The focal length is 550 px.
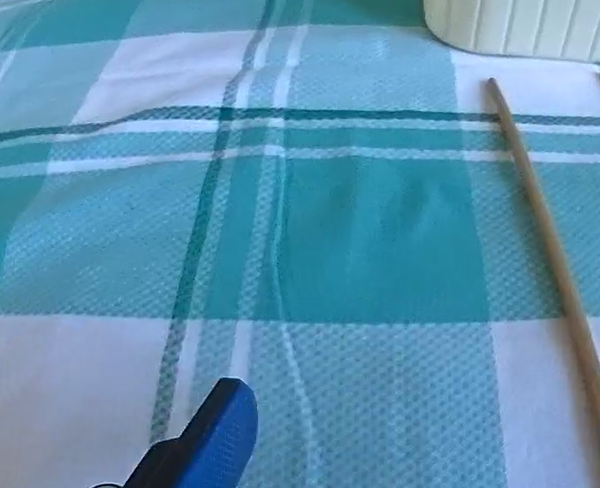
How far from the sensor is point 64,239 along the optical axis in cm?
19.4

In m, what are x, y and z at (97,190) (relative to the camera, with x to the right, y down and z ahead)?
(-0.082, -0.021, 0.208)

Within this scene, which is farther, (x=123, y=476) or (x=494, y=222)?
(x=494, y=222)

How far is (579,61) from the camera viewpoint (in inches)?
9.14

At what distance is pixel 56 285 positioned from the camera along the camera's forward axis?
18.3 centimetres

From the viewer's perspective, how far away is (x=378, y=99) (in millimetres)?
225

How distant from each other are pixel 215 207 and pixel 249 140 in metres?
0.04

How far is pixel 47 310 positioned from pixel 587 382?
17.7 centimetres

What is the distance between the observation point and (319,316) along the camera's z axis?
0.542 feet

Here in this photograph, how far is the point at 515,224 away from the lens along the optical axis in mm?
178

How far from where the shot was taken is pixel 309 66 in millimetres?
242

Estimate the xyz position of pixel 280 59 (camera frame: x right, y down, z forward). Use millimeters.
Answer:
(-12, -86, 249)

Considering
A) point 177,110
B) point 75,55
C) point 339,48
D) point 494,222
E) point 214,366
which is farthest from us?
point 75,55

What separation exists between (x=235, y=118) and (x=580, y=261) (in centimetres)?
14.7

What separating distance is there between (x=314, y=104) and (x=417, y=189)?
0.06m

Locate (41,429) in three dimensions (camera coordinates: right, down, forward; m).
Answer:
(-0.084, 0.056, 0.151)

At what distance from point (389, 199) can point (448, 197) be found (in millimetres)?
21

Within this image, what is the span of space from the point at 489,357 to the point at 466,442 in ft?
0.09

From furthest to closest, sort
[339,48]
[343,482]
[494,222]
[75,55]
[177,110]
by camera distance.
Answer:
[75,55]
[339,48]
[177,110]
[494,222]
[343,482]

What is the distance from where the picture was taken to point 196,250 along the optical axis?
185mm

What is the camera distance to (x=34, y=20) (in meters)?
0.31

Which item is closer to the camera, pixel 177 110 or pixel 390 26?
pixel 177 110
